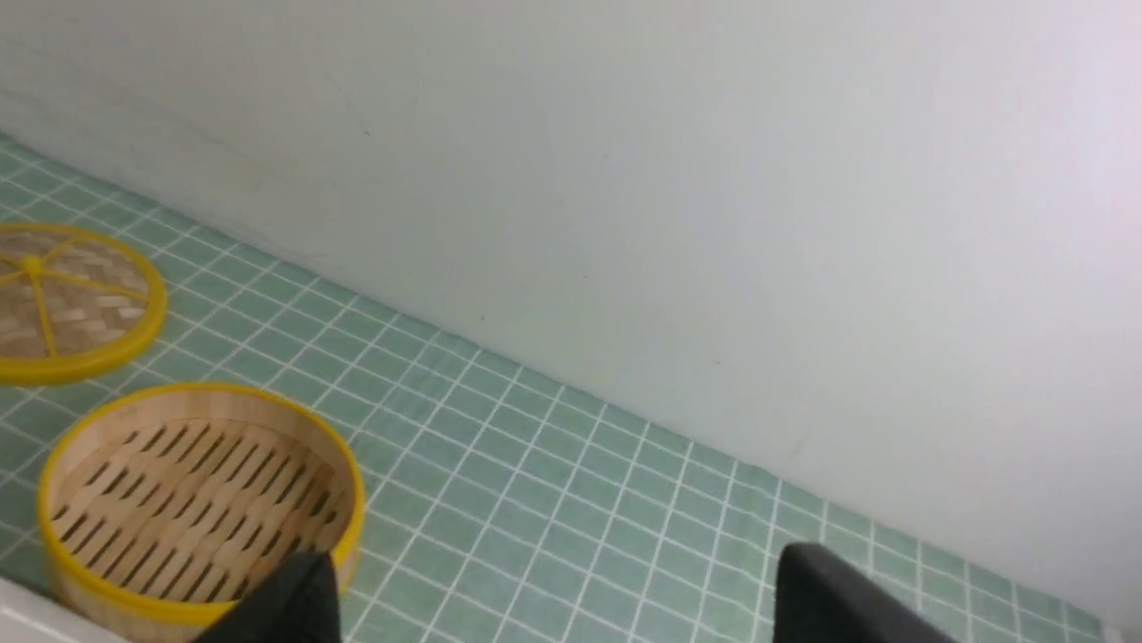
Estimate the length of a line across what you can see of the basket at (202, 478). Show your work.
Real span ≈ 21.9 cm
Opposite edges: (50, 562), (349, 450)
Span in the image = √((349 - 50)² + (562 - 450)²) = 319 px
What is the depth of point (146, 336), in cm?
82.9
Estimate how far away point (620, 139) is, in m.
0.755
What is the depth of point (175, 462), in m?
0.720
